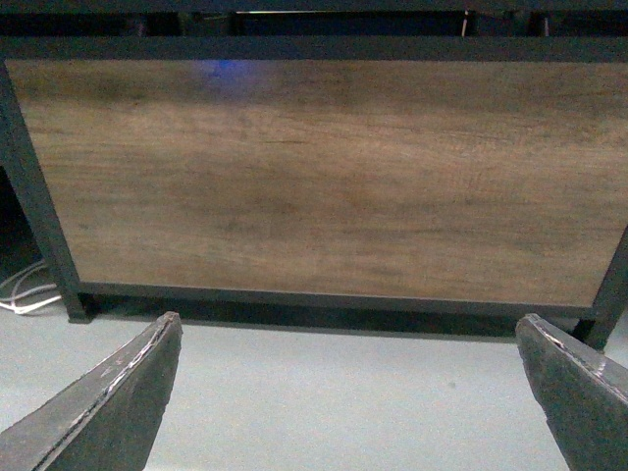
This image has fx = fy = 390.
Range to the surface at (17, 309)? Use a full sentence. The surface at (17, 309) lies at roughly 83.3 cm from the camera.
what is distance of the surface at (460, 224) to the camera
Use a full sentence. The distance from the camera to the surface at (460, 224) is 61.3 cm.
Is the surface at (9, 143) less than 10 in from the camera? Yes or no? No
